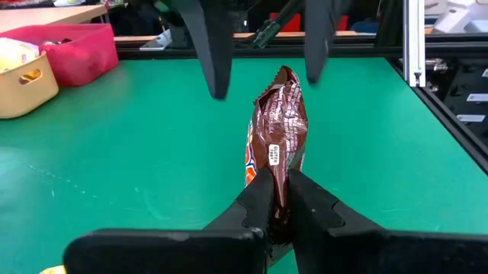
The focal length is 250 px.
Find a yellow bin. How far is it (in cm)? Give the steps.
Location: (24, 95)
Edges: (14, 68), (33, 109)
Size in pixels = sqrt((33 - 14)**2 + (109 - 68)**2) = 45 px
Real size ~ 5.4 cm
Depth = focal length * real size / size in pixels = 250 * 5.4 / 45 = 30.0 cm
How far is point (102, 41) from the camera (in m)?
0.413
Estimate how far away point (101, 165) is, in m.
0.237
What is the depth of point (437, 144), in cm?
23.5
